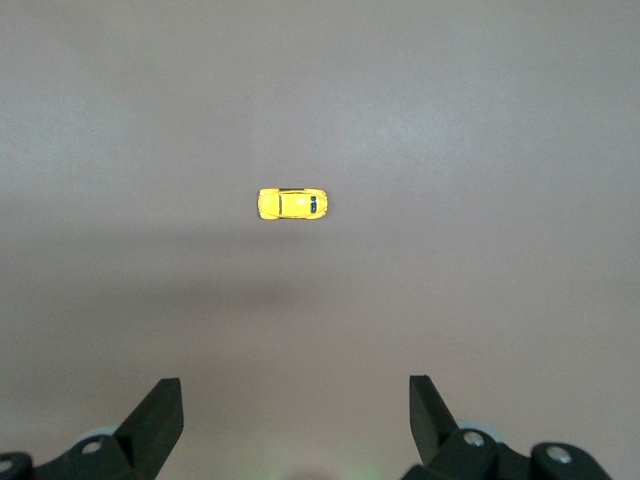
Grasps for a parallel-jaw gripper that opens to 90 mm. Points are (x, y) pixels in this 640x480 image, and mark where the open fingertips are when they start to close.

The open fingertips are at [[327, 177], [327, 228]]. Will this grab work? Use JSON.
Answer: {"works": false, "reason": "slips"}

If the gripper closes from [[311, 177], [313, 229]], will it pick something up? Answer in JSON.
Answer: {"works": true}

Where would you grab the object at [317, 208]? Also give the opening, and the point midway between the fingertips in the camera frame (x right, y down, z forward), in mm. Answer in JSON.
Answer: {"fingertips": [[293, 181], [294, 223]], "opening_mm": 63, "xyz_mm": [-44, -60, 595]}

